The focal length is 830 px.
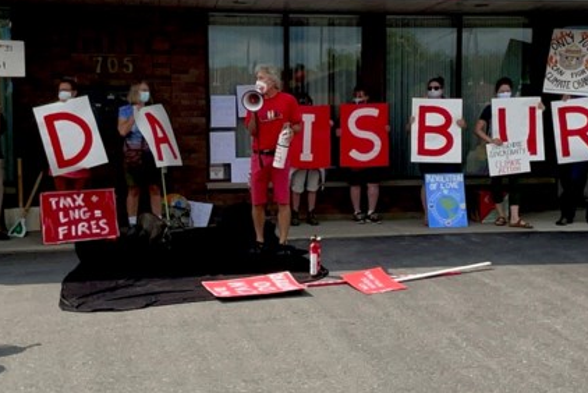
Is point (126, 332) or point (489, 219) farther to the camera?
point (489, 219)

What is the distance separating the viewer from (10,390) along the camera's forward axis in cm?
497

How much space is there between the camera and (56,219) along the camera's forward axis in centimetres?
932

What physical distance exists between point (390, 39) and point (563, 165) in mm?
3077

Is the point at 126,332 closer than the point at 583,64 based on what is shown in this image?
Yes

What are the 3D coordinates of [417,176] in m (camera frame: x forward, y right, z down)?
(12.08, 1.81, -0.30)

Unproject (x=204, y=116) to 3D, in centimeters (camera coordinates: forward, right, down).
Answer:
(1126, -122, -110)

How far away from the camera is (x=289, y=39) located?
11556 millimetres

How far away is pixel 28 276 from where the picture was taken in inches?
317

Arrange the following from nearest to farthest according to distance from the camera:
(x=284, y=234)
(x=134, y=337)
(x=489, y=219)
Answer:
(x=134, y=337)
(x=284, y=234)
(x=489, y=219)

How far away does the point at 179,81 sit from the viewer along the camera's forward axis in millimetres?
11167

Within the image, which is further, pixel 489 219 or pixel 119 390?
pixel 489 219

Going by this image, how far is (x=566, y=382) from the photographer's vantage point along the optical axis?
5.02 metres

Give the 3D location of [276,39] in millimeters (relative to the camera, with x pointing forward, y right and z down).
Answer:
(11542, -242, -2211)

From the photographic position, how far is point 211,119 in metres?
11.4

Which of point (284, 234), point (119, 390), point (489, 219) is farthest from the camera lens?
point (489, 219)

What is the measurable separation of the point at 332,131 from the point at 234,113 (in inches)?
54.3

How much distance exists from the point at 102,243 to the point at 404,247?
3.42 metres

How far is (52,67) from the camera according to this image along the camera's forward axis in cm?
1090

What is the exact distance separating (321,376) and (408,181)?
6988 mm

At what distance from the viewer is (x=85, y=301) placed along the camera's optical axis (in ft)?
22.8

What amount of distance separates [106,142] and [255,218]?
272cm

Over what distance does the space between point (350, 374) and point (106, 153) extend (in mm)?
5888
